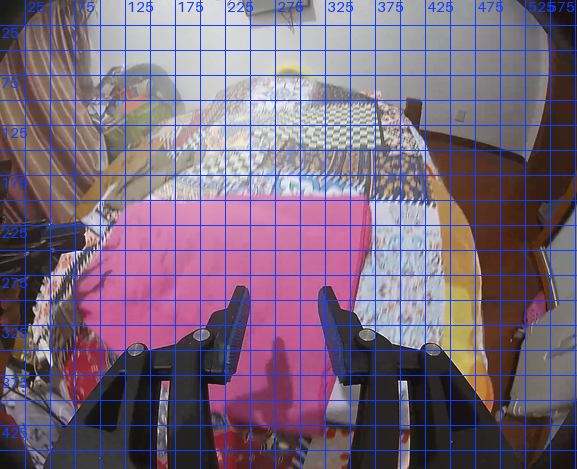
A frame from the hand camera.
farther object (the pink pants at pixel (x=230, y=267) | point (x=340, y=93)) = Point (x=340, y=93).
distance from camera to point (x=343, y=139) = 41.2 centimetres.
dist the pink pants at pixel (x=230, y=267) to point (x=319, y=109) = 48.3 centimetres.
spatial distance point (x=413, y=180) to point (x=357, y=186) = 8.9 centimetres.
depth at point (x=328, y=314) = 9.6 centimetres.
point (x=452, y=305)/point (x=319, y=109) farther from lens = Point (x=319, y=109).
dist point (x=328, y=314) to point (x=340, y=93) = 63.3 centimetres.
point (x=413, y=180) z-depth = 27.9 centimetres.
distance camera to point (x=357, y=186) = 30.9 centimetres.
